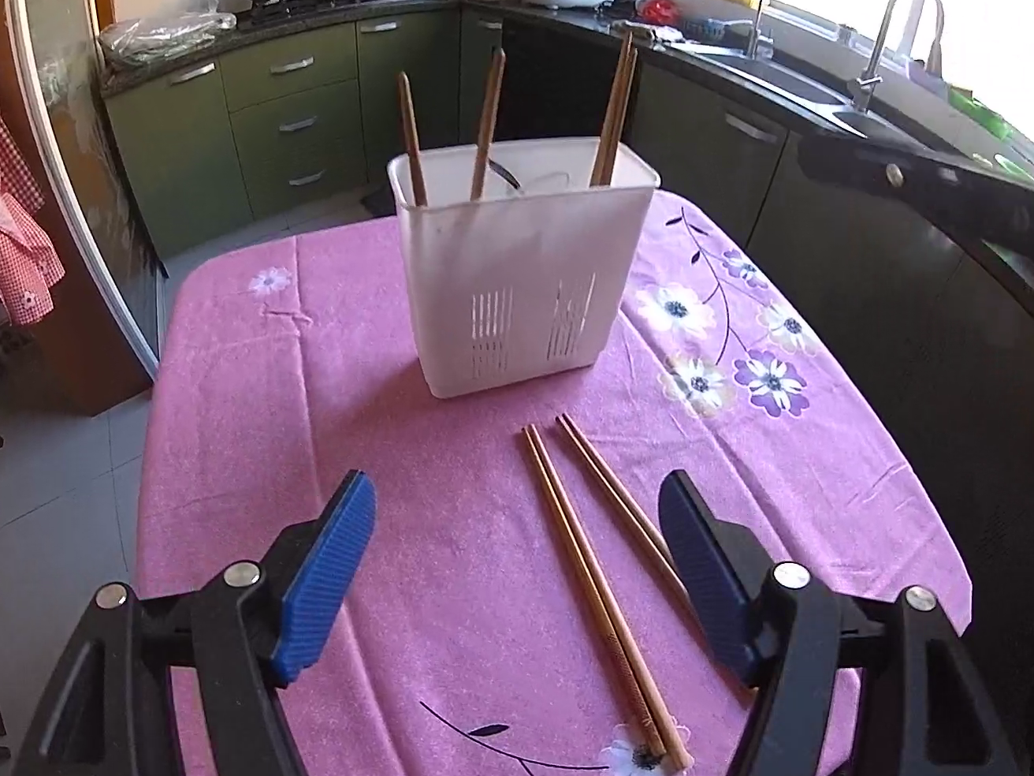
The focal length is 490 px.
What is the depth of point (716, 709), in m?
0.204
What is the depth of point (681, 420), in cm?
33.9
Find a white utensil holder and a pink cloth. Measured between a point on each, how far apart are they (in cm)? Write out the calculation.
White utensil holder: at (513, 279), depth ~ 27.0 cm
Pink cloth: at (290, 378), depth ~ 34.2 cm
Difference in the image plane ~ 18.1 cm
Depth difference = 34.2 - 27.0 = 7.2 cm
Straight-line distance = sqrt(difference in the image plane**2 + depth difference**2) = sqrt(18.1**2 + 7.2**2) = 19.5 cm
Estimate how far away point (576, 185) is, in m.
0.298
